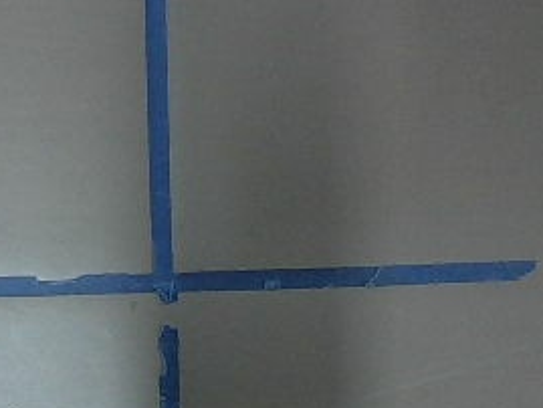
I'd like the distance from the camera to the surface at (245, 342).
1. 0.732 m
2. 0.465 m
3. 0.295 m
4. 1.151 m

2. 0.465 m

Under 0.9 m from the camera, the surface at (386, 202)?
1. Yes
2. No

1. Yes

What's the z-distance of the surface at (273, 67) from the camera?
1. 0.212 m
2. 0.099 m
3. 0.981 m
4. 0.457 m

4. 0.457 m

